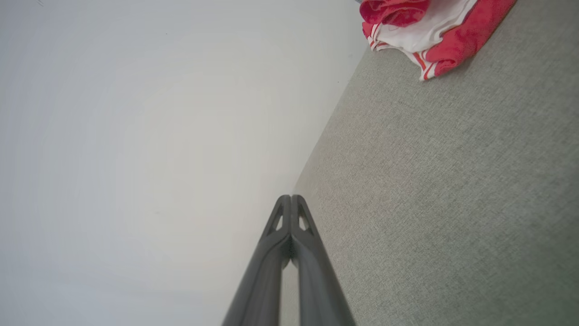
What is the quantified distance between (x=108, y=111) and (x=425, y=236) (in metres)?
0.63

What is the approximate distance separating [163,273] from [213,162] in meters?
0.45

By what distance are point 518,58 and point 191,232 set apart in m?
0.74

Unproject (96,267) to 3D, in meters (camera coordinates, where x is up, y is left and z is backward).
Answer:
(-0.330, 0.602, -0.678)

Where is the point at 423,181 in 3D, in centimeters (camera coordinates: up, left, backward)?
(-1.5, -10.2, -17.0)

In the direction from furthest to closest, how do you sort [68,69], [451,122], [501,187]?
[68,69] → [451,122] → [501,187]

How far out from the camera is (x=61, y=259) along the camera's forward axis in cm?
63.8

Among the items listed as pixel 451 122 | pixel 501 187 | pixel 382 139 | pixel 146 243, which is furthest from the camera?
pixel 146 243

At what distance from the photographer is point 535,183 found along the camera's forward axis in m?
0.11

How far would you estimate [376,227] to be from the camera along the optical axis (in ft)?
0.66

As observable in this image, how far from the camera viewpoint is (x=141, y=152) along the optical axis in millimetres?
556

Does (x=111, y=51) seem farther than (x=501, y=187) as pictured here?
Yes

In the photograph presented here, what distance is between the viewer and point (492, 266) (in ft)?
0.38

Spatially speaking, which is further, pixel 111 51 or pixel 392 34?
pixel 111 51

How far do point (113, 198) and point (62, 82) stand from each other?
0.988 ft

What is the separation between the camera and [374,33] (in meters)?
0.26

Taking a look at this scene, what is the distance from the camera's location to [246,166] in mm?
622

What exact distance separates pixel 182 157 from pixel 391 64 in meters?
0.52

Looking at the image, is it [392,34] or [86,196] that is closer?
[392,34]

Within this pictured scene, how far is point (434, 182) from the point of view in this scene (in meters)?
0.16

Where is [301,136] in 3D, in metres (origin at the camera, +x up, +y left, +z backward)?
(0.072, -0.034, -0.628)

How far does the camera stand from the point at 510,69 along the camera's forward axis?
0.13 m

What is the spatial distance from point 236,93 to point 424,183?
47.7 cm
